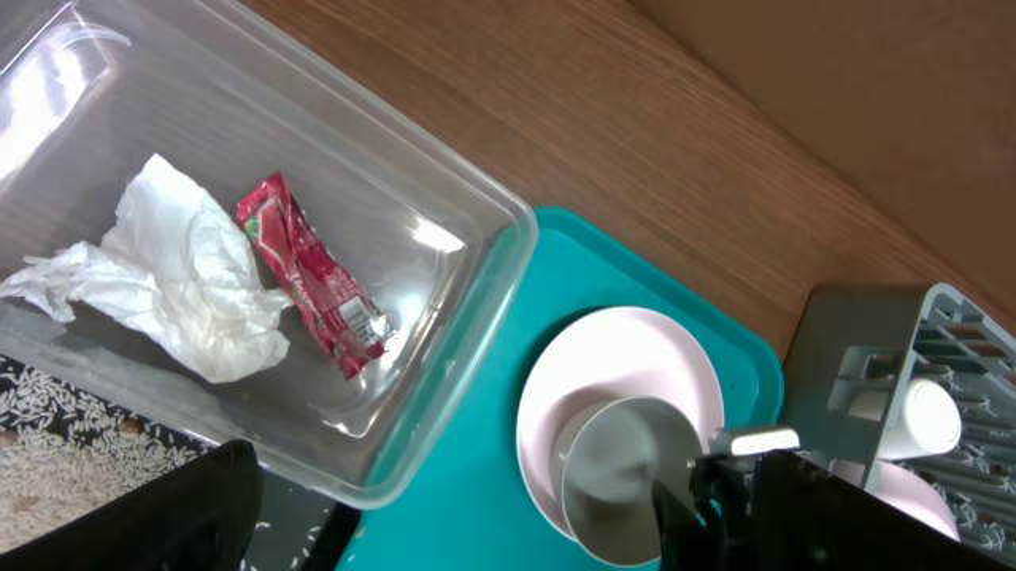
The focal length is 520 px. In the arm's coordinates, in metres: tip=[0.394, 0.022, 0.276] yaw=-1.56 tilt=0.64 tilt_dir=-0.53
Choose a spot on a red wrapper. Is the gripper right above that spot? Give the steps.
Red wrapper: pixel (351, 330)
Spot straight below the gripper: (363, 366)
Gap right in the picture ≈ -0.011 m
Gap up in the picture ≈ 0.024 m
Picture right, in the arm's axes = (cos(yaw), sin(yaw)) = (cos(-1.56), sin(-1.56)) = (0.011, -1.000)
Picture up, in the arm's axes = (-sin(yaw), cos(yaw)) = (1.000, 0.011)
Move = gap right × picture right + gap up × picture up = -0.011 × (0.011, -1.000) + 0.024 × (1.000, 0.011) = (0.024, 0.011) m
Target = tip + move = (0.394, 0.022) + (0.024, 0.011) = (0.418, 0.033) m
Length of the move = √(0.024² + 0.011²) = 0.026 m
Lined up (within 0.02 m)? 0.026 ≥ 0.02, so no
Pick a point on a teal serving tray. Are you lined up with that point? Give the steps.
Teal serving tray: pixel (464, 522)
Spot straight below the gripper: (363, 366)
Gap right in the picture ≈ 0.075 m
Gap up in the picture ≈ -0.114 m
Picture right, in the arm's axes = (cos(yaw), sin(yaw)) = (cos(-1.56), sin(-1.56)) = (0.011, -1.000)
Picture up, in the arm's axes = (-sin(yaw), cos(yaw)) = (1.000, 0.011)
Move = gap right × picture right + gap up × picture up = 0.075 × (0.011, -1.000) + (-0.114) × (1.000, 0.011) = (-0.113, -0.076) m
Target = tip + move = (0.394, 0.022) + (-0.113, -0.076) = (0.281, -0.054) m
Length of the move = √((-0.113)² + (-0.076)²) = 0.136 m
Lined up (within 0.02 m)? 0.136 ≥ 0.02, so no
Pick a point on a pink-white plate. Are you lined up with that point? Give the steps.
Pink-white plate: pixel (623, 356)
Spot straight below the gripper: (363, 366)
Gap right in the picture ≈ 0.204 m
Gap up in the picture ≈ 0.006 m
Picture right, in the arm's axes = (cos(yaw), sin(yaw)) = (cos(-1.56), sin(-1.56)) = (0.011, -1.000)
Picture up, in the arm's axes = (-sin(yaw), cos(yaw)) = (1.000, 0.011)
Move = gap right × picture right + gap up × picture up = 0.204 × (0.011, -1.000) + 0.006 × (1.000, 0.011) = (0.008, -0.204) m
Target = tip + move = (0.394, 0.022) + (0.008, -0.204) = (0.402, -0.182) m
Length of the move = √(0.008² + (-0.204)²) = 0.204 m
Lined up (within 0.02 m)? 0.204 ≥ 0.02, so no
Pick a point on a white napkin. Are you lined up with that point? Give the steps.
White napkin: pixel (167, 276)
Spot straight below the gripper: (363, 366)
Gap right in the picture ≈ -0.110 m
Gap up in the picture ≈ 0.053 m
Picture right, in the arm's axes = (cos(yaw), sin(yaw)) = (cos(-1.56), sin(-1.56)) = (0.011, -1.000)
Picture up, in the arm's axes = (-sin(yaw), cos(yaw)) = (1.000, 0.011)
Move = gap right × picture right + gap up × picture up = -0.110 × (0.011, -1.000) + 0.053 × (1.000, 0.011) = (0.052, 0.111) m
Target = tip + move = (0.394, 0.022) + (0.052, 0.111) = (0.446, 0.133) m
Length of the move = √(0.052² + 0.111²) = 0.123 m
Lined up (within 0.02 m)? 0.123 ≥ 0.02, so no
